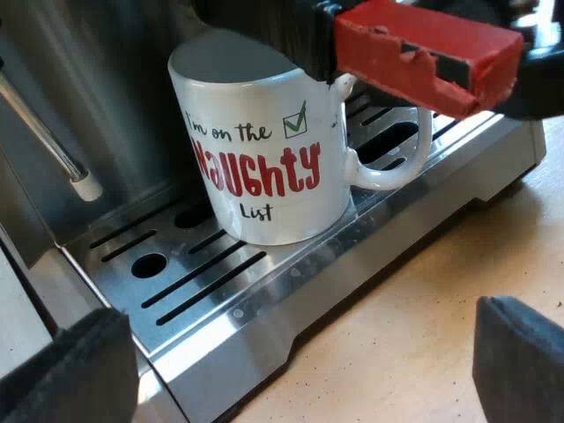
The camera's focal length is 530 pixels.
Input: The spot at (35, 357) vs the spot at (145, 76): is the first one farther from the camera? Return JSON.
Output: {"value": false}
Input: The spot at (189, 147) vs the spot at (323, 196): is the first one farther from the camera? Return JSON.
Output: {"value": true}
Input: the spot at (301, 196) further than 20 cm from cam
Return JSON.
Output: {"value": true}
